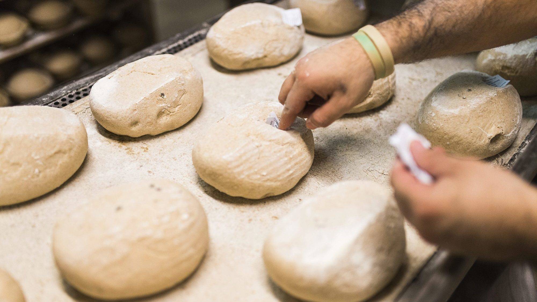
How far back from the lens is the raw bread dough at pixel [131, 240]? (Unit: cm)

58.1

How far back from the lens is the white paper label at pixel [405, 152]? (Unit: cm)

54.9

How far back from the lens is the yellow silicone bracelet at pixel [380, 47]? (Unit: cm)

68.9

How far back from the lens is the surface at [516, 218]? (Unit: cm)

51.2

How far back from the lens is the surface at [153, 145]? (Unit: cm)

81.7

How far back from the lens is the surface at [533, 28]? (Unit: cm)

74.9

